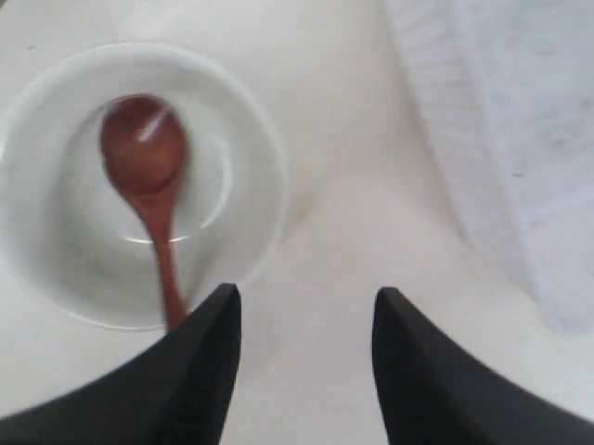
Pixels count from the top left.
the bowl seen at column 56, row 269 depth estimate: 21.9 centimeters
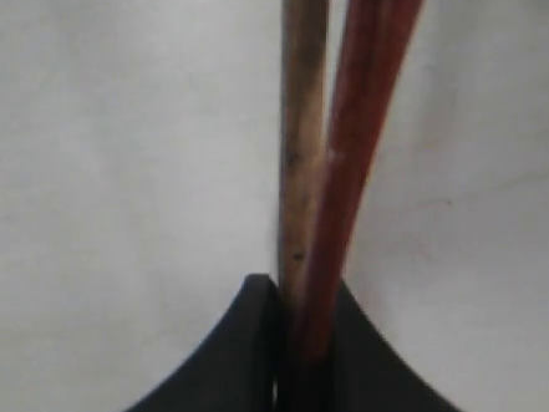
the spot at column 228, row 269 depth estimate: 13.8 centimeters
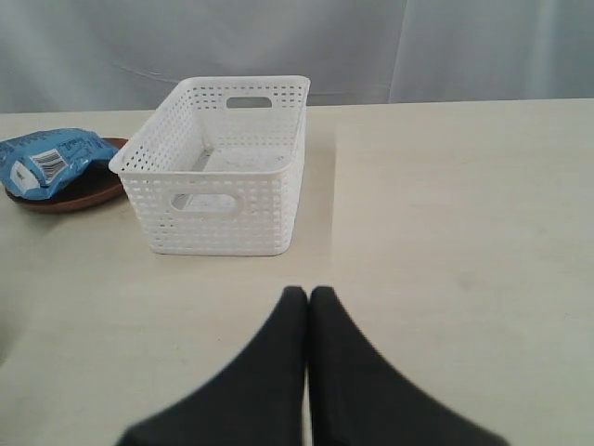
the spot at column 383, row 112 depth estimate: 63.9 centimeters
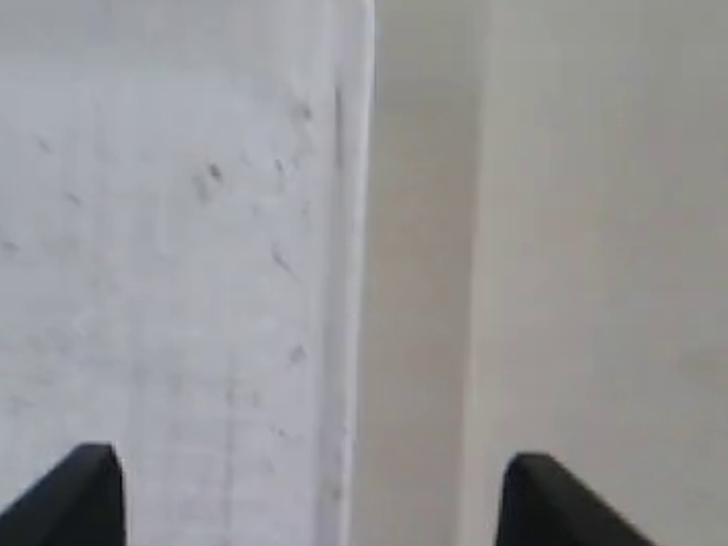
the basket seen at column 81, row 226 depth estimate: 24.4 centimeters
